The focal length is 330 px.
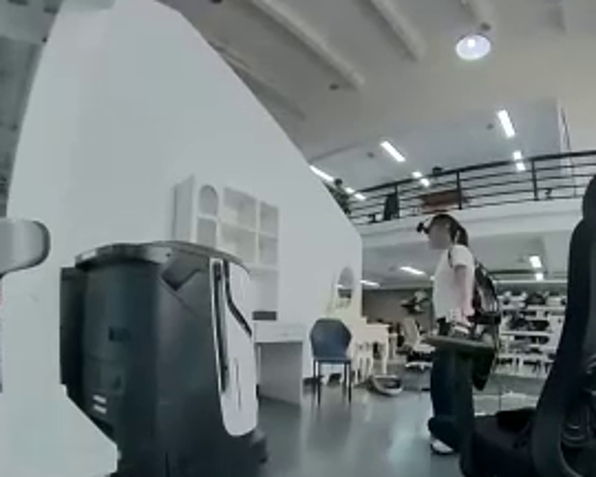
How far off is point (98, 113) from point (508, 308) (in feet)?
22.039

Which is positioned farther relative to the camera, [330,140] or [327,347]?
[330,140]

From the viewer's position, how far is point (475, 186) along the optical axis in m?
6.104

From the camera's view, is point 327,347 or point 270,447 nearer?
point 270,447

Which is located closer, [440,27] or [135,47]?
[135,47]

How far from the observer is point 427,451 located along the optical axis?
1.693m

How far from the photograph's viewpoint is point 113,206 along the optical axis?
216.5 centimetres

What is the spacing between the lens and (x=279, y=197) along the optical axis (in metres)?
3.586

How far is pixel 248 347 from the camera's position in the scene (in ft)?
4.826

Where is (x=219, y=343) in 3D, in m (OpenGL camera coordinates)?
(-0.328, -0.426, -1.297)

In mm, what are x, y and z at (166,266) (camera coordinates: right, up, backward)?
(-476, -88, -1158)

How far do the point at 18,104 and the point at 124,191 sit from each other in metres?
1.428

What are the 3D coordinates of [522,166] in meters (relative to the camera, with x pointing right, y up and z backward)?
(4.086, 1.492, -5.599)

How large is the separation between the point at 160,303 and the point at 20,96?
8.447 feet

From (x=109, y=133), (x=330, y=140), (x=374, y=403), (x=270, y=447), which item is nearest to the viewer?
(x=270, y=447)

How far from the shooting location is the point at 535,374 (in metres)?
5.154

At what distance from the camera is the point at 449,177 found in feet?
22.079

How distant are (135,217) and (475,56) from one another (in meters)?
5.390

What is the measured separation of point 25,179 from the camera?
1191mm

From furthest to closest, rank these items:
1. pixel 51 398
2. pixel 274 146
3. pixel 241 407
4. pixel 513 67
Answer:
pixel 513 67 > pixel 274 146 > pixel 241 407 > pixel 51 398

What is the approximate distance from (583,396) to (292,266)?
3.124 meters

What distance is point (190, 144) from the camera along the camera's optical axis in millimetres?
2802

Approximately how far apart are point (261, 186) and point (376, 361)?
9.806 feet
